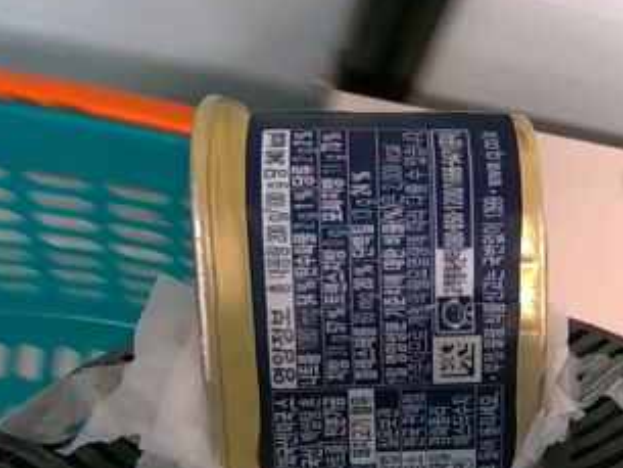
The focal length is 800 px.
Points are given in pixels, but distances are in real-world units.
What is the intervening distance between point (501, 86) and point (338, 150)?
37.6 centimetres

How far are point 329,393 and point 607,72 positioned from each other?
38.8 centimetres

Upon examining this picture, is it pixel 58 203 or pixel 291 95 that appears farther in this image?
pixel 291 95

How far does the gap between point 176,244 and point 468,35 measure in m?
0.188

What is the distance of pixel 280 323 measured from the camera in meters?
0.105

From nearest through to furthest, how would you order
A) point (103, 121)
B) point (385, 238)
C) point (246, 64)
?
point (385, 238)
point (103, 121)
point (246, 64)

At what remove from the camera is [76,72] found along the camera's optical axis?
20.07 inches

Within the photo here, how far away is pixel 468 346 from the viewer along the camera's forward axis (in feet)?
0.342

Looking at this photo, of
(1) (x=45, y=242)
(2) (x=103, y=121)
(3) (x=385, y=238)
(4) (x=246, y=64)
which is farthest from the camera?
(4) (x=246, y=64)

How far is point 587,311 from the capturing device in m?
0.382

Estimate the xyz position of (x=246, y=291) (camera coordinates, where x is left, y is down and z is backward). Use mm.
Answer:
(8, 8, -106)

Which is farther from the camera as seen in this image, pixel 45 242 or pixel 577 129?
pixel 577 129

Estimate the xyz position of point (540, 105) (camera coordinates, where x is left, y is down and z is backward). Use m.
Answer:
(-0.137, -0.077, -0.472)

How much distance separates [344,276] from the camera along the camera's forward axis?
10.5 centimetres

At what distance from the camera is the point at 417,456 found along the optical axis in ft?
0.349

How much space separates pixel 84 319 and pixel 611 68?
32.1cm

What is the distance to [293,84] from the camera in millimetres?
491

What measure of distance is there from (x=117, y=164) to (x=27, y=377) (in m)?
0.142

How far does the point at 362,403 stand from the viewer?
10.6 centimetres

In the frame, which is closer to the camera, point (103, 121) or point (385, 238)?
point (385, 238)

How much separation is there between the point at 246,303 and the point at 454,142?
0.113 ft

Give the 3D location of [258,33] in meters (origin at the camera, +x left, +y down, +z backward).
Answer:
(0.027, -0.108, -0.458)

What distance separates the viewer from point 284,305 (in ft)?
0.346
